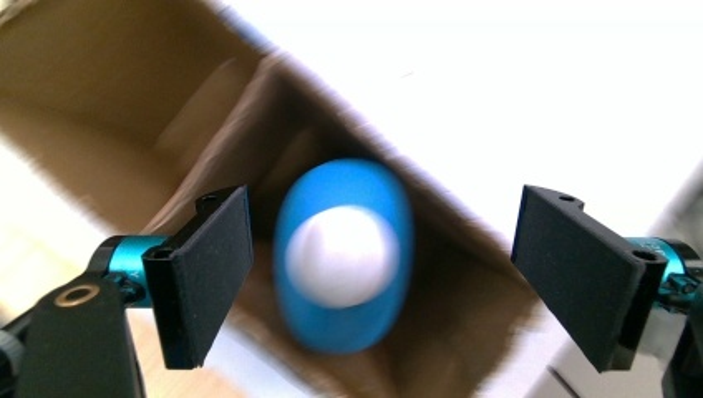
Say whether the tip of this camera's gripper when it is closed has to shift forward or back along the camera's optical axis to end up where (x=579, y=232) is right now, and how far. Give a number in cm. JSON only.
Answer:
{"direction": "back", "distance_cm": 3.2}

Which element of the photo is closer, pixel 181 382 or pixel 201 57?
pixel 201 57

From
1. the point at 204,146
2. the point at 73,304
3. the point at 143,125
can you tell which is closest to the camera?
the point at 73,304

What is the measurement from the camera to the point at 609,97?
0.997 ft

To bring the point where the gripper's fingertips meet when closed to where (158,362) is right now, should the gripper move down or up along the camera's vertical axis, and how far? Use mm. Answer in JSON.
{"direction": "down", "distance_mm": 139}

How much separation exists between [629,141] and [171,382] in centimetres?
44.5

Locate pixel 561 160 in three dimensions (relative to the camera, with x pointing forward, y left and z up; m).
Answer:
(0.305, -0.178, 0.033)

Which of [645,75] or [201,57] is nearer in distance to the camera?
[201,57]

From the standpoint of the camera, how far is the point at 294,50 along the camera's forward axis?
305 mm

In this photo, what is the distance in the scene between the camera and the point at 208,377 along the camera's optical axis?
313mm

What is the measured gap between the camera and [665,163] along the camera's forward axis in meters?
0.305

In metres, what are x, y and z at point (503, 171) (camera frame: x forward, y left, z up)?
(0.305, -0.129, 0.023)

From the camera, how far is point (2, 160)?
311 millimetres

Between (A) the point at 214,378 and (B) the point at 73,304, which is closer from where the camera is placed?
(B) the point at 73,304

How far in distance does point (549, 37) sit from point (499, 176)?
0.412ft

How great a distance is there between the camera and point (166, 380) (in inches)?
12.23

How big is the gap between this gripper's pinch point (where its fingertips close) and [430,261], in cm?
20.2

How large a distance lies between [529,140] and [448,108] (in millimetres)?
74

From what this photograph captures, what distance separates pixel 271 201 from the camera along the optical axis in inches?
12.02

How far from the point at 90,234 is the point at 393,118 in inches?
11.23

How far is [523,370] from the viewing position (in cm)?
30.7

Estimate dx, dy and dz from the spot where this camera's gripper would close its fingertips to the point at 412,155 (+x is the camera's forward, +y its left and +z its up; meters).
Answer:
(0.194, -0.041, 0.039)

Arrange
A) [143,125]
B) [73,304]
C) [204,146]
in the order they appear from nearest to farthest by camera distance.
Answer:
[73,304]
[143,125]
[204,146]

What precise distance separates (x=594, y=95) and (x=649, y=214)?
0.369 ft

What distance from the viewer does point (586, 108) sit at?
11.97 inches

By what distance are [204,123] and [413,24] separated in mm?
195

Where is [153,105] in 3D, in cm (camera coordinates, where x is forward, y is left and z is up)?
(27.4, 15.2, 7.2)
